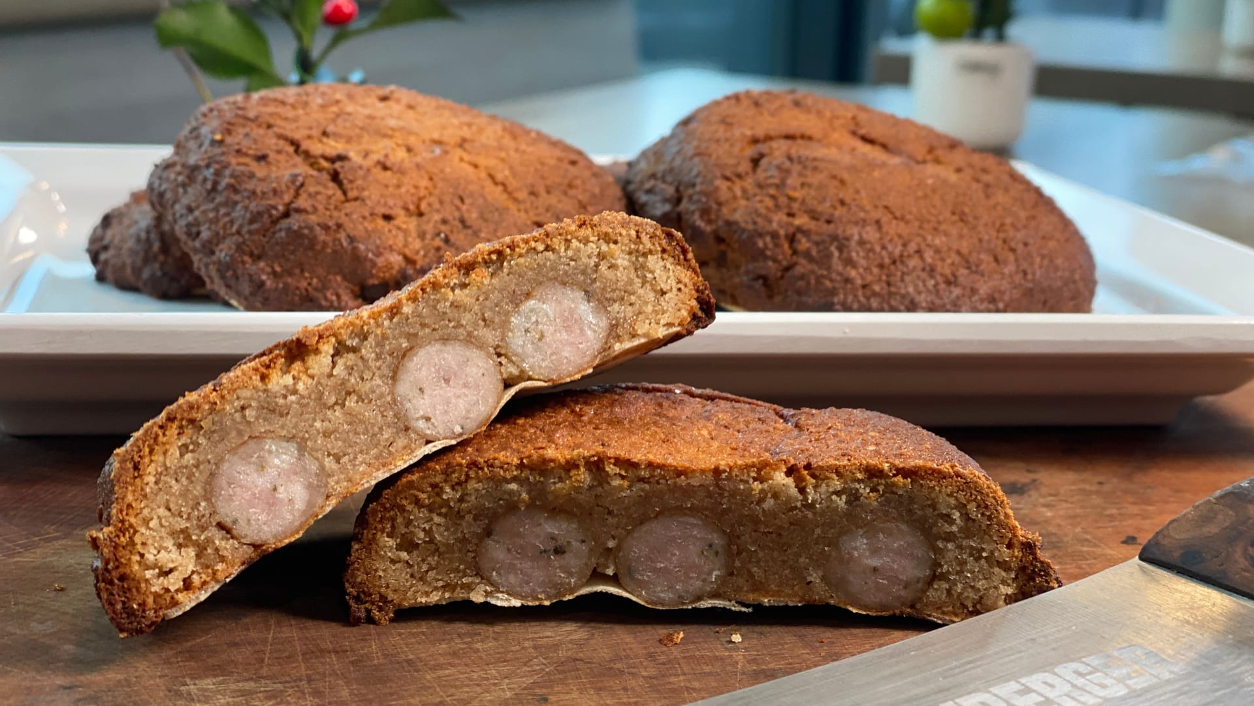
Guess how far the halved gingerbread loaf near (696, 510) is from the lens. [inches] 11.1 inches
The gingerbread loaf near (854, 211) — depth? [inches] 14.5 inches
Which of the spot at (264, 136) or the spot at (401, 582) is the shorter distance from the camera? The spot at (401, 582)
